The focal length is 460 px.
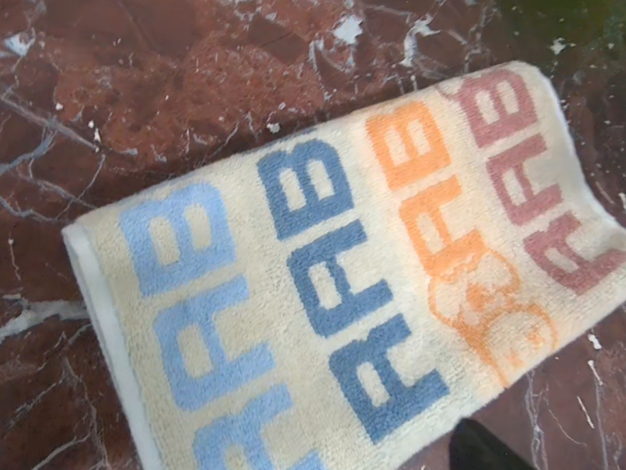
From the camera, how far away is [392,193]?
0.228 m

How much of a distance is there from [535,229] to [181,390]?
0.649 feet

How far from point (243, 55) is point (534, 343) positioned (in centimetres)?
18.3

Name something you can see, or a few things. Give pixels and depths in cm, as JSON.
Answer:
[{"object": "striped towel", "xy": [349, 289], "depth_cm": 20.9}]

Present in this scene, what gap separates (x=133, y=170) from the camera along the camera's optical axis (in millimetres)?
192

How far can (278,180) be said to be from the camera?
0.646 feet

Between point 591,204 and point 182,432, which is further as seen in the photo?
point 591,204

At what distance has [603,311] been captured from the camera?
253mm

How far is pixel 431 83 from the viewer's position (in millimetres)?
281

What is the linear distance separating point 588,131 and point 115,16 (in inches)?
11.64

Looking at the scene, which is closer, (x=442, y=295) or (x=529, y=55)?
(x=442, y=295)

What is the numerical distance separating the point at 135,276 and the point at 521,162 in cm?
21.2

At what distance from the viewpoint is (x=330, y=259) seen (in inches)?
8.16

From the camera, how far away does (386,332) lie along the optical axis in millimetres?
213

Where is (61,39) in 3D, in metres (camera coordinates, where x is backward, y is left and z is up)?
(-0.187, 0.115, 0.084)

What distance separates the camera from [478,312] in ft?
0.769

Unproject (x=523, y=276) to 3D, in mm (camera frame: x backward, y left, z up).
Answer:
(-252, -98, -17)

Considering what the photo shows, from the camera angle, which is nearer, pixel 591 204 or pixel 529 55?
pixel 591 204
